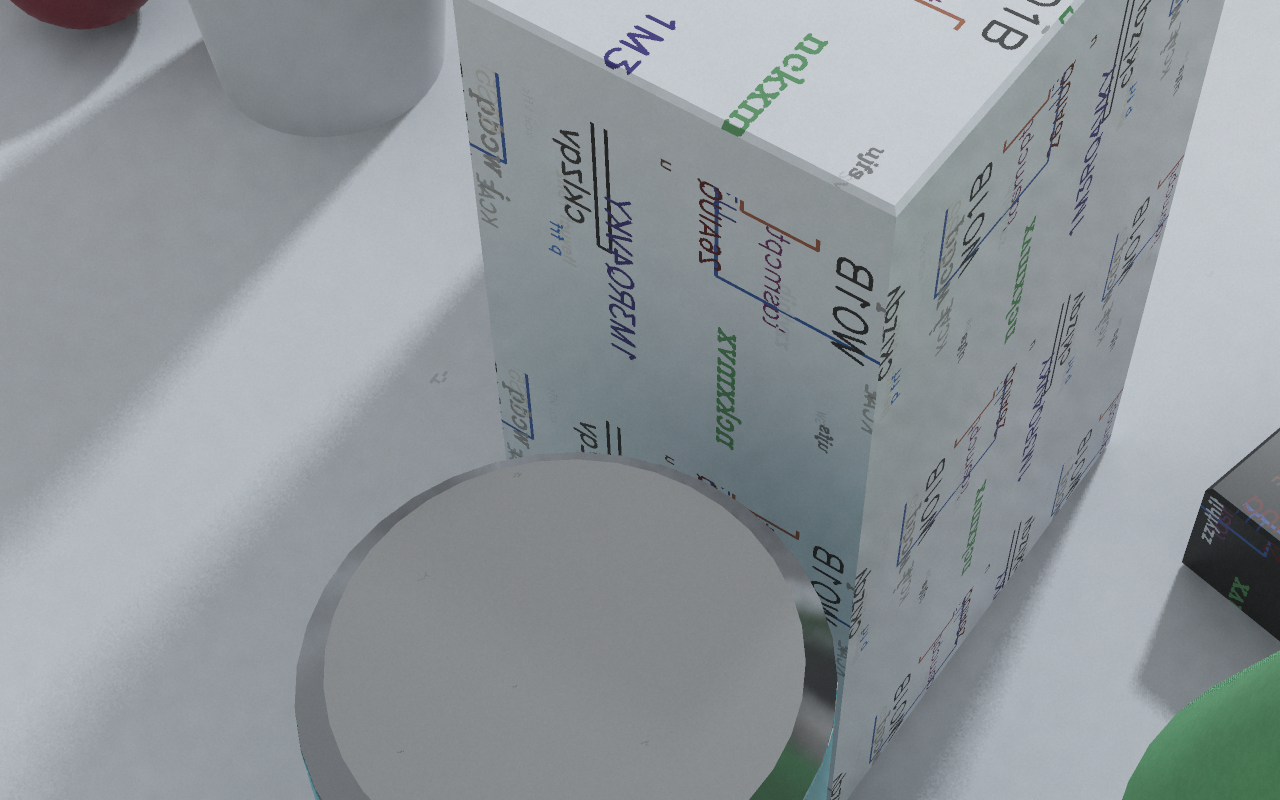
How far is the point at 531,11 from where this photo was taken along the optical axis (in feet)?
0.900

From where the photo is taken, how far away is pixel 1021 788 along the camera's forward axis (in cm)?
38.5

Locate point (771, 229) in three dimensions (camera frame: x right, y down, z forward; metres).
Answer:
(0.016, -0.021, 0.270)

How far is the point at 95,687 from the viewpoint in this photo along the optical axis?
0.401 m

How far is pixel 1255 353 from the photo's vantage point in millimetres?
442

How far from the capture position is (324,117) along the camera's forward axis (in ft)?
1.568

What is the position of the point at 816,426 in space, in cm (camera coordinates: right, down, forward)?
(2.4, 0.4, 29.5)

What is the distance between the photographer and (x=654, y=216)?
0.284 m

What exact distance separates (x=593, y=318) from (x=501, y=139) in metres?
0.032

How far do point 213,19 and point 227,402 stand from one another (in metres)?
0.084

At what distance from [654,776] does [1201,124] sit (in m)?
0.279

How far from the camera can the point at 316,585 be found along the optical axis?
1.356 ft

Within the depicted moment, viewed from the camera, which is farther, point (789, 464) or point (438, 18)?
point (438, 18)

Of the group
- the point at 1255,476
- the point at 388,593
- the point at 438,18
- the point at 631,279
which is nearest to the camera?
the point at 388,593

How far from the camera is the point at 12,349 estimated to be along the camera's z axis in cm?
44.9

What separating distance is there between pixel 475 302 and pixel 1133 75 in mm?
179

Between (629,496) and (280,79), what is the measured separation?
0.221 metres

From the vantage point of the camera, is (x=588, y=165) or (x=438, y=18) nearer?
(x=588, y=165)

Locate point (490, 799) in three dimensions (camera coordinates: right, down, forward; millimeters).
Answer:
(-17, 46, 251)

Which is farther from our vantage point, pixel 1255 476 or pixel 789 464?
pixel 1255 476

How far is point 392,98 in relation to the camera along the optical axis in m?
0.481

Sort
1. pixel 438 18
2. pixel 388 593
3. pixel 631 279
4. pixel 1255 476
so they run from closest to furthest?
pixel 388 593 < pixel 631 279 < pixel 1255 476 < pixel 438 18

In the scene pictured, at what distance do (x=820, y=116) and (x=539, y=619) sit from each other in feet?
0.229
